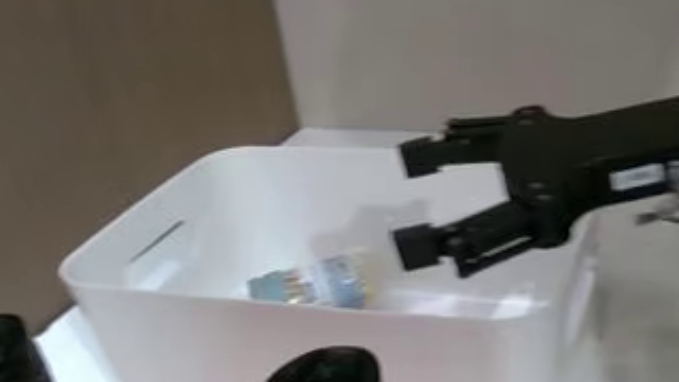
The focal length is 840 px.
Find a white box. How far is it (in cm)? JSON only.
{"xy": [469, 351], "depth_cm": 41.2}
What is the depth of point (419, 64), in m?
0.878
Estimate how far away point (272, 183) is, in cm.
62.7
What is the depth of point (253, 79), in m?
0.877
